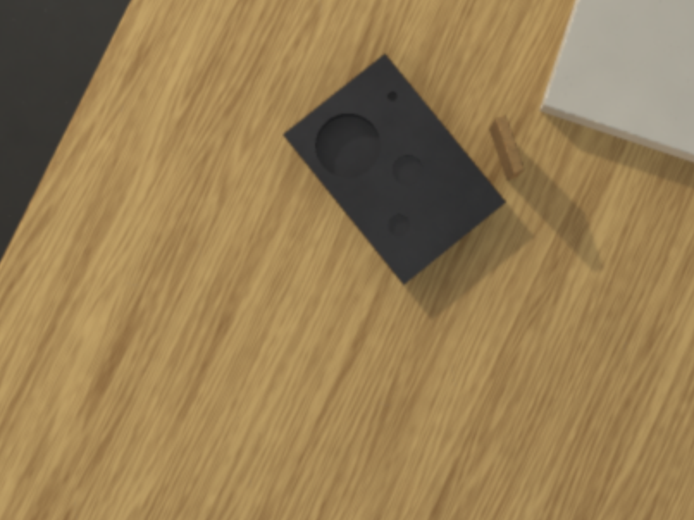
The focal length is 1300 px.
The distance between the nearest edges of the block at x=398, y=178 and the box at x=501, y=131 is 0.01 metres.
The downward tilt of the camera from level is 87°.
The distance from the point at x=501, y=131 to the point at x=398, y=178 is 0.08 metres.
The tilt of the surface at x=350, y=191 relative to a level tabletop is 0°.
